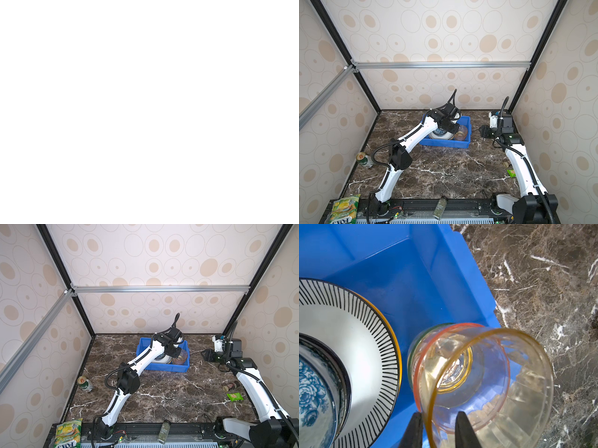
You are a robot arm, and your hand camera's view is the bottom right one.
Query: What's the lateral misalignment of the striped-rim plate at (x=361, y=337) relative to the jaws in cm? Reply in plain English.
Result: 9.7 cm left or so.
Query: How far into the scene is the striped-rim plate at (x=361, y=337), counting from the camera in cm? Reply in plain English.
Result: Somewhere near 20.2 cm.
